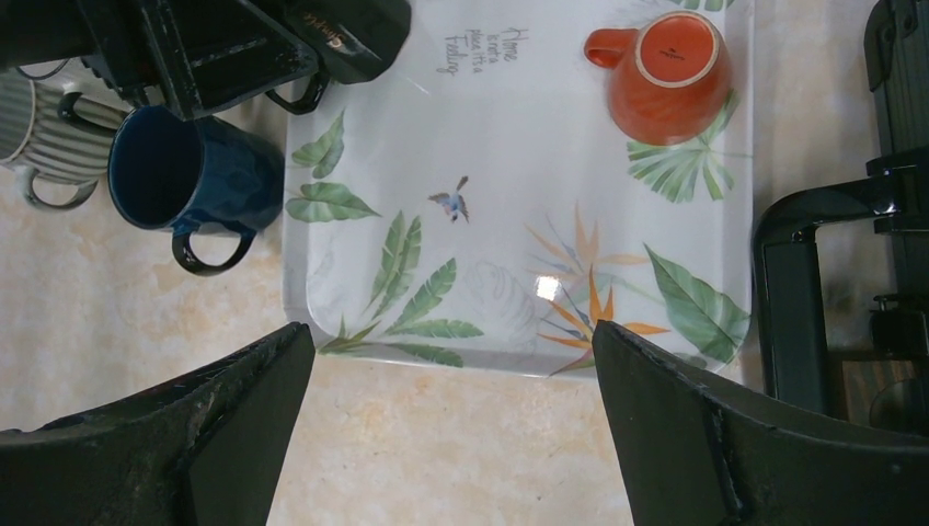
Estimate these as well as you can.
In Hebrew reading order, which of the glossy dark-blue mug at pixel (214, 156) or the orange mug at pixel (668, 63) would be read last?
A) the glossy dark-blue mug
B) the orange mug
A) the glossy dark-blue mug
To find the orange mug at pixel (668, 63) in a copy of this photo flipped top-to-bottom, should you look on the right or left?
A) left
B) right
B) right
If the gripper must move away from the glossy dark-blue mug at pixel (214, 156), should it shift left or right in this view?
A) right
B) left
A) right
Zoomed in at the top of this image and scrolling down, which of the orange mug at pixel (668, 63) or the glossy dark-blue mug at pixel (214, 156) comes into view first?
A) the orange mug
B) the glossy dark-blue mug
A) the orange mug
